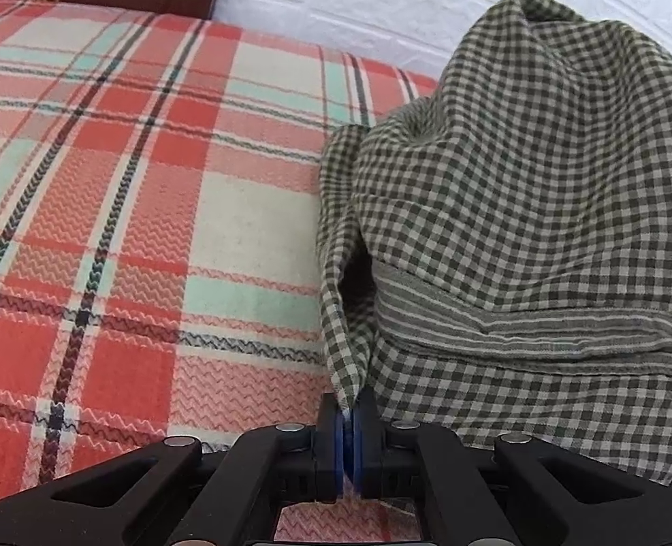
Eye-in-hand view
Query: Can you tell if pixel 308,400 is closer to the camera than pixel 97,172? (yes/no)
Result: Yes.
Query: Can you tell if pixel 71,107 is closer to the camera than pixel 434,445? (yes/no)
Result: No.
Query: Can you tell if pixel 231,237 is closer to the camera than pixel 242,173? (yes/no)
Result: Yes.
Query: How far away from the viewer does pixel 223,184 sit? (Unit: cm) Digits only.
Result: 28.7
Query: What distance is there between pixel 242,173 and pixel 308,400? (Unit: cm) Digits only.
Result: 15.2
